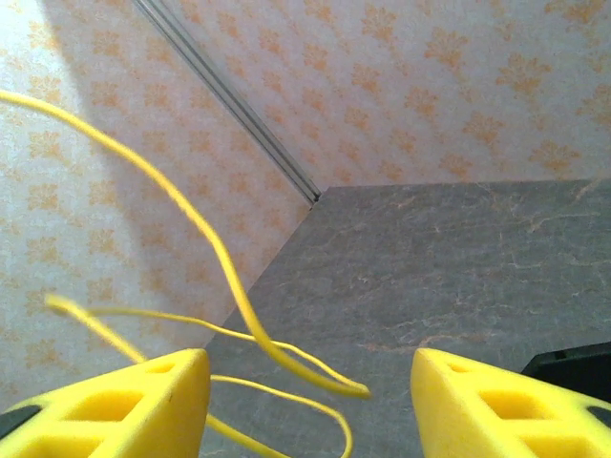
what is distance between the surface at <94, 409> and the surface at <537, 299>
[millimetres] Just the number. 443
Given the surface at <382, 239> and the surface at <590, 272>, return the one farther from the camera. surface at <382, 239>
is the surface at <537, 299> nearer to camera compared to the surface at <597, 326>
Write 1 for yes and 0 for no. 0
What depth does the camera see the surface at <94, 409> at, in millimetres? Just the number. 71
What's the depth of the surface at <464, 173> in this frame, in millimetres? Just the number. 601
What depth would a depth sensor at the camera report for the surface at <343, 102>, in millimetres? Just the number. 649
